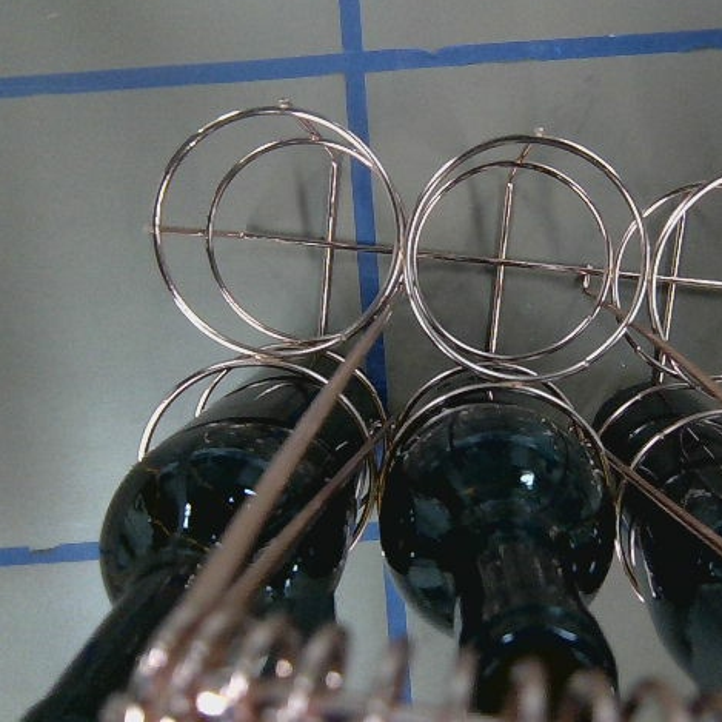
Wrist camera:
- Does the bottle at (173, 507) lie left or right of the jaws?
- Left.
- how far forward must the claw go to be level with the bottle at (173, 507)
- About 0.034 m.
